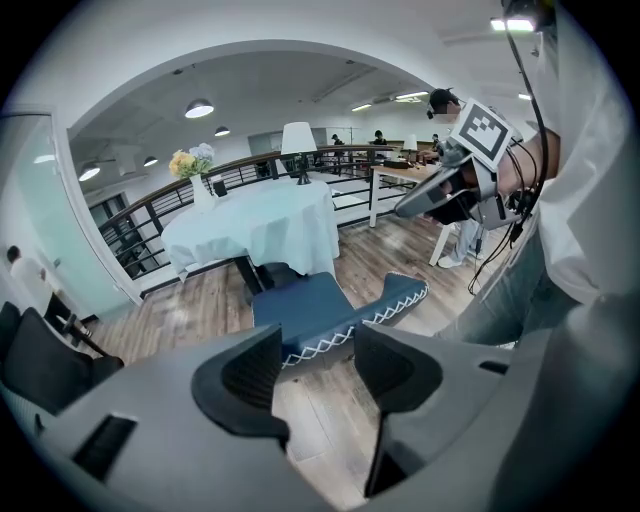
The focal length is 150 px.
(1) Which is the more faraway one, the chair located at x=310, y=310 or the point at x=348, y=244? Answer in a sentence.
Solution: Between the chair located at x=310, y=310 and the point at x=348, y=244, the one lying at greater depth is the point at x=348, y=244.
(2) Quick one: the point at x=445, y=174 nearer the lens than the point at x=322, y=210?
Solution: Yes.
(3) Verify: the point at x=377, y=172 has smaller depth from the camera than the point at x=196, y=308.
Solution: No.
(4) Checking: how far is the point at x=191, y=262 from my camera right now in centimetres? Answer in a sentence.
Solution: From the lens, the point at x=191, y=262 is about 46.5 centimeters away.
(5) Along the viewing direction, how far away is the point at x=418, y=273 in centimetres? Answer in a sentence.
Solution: From the viewpoint of this photo, the point at x=418, y=273 is 117.7 centimeters away.
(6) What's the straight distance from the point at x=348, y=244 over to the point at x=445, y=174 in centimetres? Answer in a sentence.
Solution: The vector from the point at x=348, y=244 to the point at x=445, y=174 has a length of 148.5 centimeters.
